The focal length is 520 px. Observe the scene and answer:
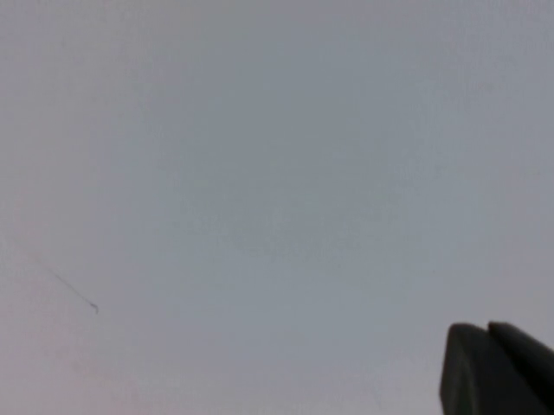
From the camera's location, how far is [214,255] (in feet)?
1.669

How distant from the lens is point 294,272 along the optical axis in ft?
1.684

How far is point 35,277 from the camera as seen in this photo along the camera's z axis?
1.664 ft

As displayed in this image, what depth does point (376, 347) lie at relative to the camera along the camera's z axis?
0.531 metres

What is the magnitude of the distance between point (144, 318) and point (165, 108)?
208 mm

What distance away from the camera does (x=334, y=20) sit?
444mm

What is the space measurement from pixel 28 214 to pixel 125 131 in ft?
0.413

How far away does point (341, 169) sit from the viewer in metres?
0.484

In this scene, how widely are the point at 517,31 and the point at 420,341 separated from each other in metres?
0.300

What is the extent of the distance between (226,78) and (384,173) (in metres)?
0.168

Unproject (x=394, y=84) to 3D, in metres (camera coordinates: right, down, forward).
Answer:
(0.109, -0.113, 0.459)

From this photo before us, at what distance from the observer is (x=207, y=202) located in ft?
1.621

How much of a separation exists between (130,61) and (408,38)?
0.790ft

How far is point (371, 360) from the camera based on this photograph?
1.747ft

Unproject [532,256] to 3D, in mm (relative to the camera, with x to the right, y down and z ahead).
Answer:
(255, 42, 509)

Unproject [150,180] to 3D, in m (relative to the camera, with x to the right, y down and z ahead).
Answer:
(-0.112, -0.031, 0.487)

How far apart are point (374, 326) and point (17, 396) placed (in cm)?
36.3

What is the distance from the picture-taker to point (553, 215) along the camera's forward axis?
493 millimetres
